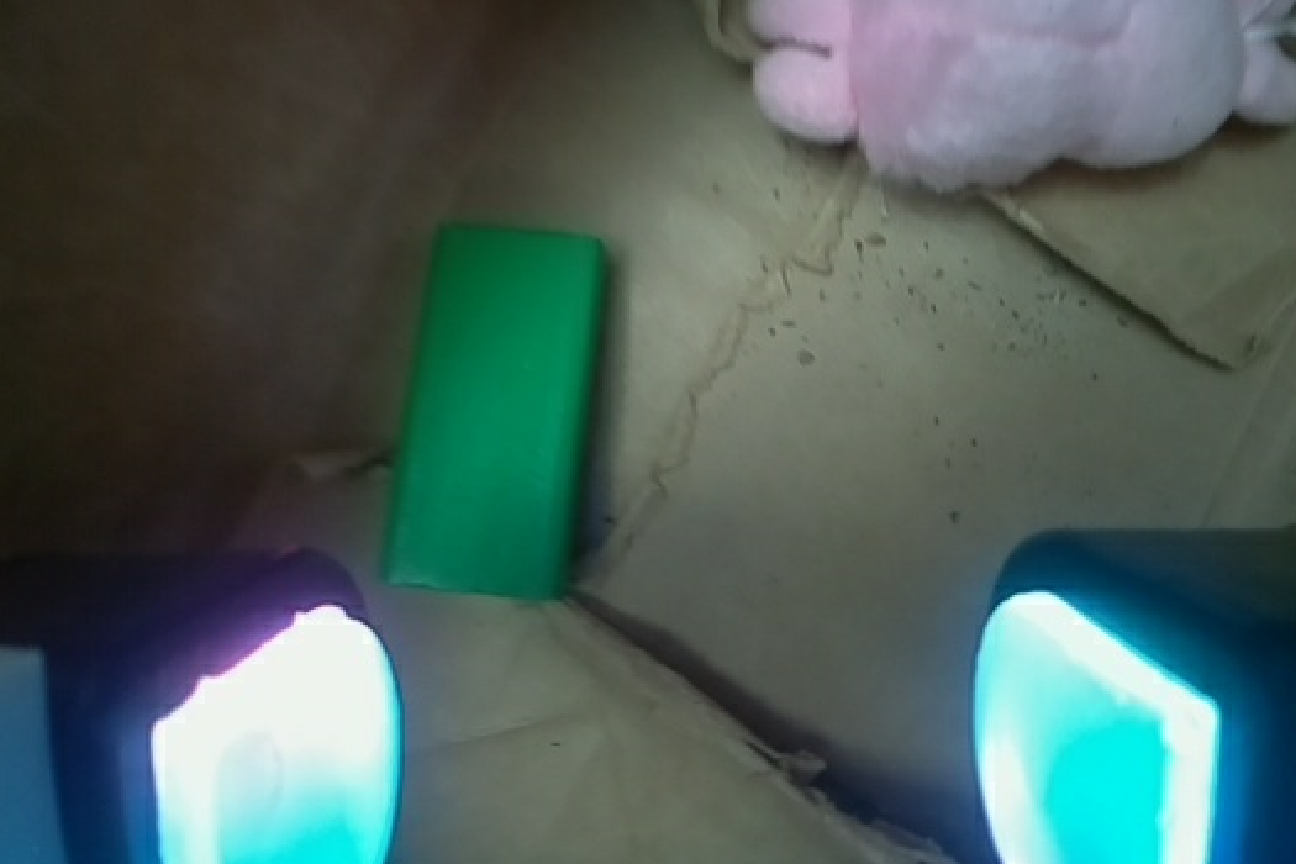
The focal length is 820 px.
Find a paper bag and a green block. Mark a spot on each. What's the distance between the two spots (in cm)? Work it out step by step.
Paper bag: at (949, 435), depth ≈ 14.8 cm
Green block: at (494, 408), depth ≈ 14.1 cm
Difference in the image plane ≈ 8.2 cm
Depth difference = 14.8 - 14.1 = 0.7 cm
Straight-line distance = sqrt(difference in the image plane^2 + depth difference^2) = sqrt(8.2^2 + 0.7^2) = 8.2 cm
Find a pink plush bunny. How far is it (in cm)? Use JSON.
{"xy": [1033, 40], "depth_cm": 11.3}
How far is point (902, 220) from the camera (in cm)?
15.7
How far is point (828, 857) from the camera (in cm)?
13.8
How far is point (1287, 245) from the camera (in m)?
0.142
